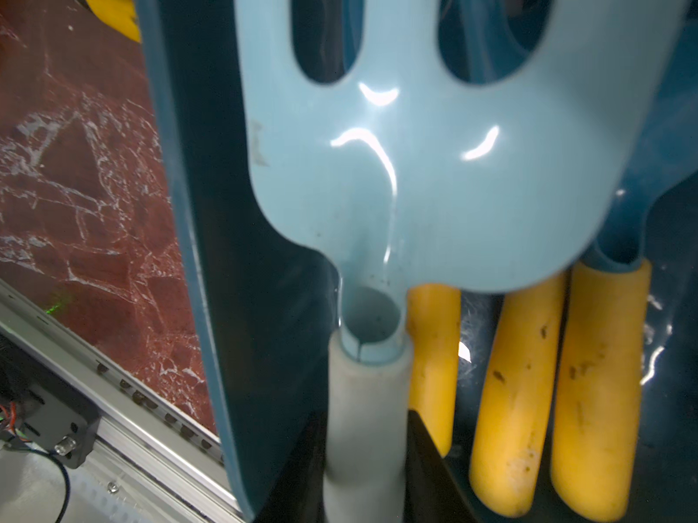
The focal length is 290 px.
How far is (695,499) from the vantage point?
0.310 ft

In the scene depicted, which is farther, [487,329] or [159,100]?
[487,329]

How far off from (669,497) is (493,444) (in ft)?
0.198

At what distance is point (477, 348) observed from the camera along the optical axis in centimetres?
12.9

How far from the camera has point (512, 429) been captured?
0.108m

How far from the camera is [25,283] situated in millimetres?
211

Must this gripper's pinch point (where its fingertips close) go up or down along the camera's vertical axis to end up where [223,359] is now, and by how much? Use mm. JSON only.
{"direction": "up", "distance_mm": 24}

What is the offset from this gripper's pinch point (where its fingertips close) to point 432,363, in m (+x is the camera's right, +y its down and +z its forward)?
(0.027, -0.013, 0.016)

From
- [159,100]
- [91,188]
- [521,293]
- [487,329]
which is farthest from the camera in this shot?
[91,188]

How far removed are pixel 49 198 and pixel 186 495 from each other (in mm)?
221

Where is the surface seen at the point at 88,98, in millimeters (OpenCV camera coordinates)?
(-128, -75, 149)

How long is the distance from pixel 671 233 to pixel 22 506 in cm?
55.5

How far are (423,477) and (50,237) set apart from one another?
0.798ft

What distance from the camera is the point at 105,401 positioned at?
9.16 inches

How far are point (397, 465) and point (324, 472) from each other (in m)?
0.020

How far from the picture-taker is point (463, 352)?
0.430 ft

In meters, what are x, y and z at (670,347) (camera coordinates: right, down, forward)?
(0.118, 0.029, 0.103)

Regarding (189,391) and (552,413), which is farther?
(189,391)

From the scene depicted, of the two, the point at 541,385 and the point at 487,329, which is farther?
the point at 487,329

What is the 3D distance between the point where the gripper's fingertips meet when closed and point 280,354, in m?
0.037

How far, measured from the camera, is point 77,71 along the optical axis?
0.480ft

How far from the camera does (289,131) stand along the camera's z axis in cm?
6.3

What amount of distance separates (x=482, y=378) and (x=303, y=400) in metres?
0.080

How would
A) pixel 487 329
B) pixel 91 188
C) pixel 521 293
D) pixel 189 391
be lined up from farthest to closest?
1. pixel 189 391
2. pixel 91 188
3. pixel 487 329
4. pixel 521 293

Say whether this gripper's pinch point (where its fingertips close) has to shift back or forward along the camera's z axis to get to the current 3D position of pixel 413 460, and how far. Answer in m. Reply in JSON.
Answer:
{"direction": "back", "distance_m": 0.023}

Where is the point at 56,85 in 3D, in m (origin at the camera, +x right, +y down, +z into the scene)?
(-0.146, -0.082, 0.152)

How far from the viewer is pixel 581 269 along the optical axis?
0.086 metres
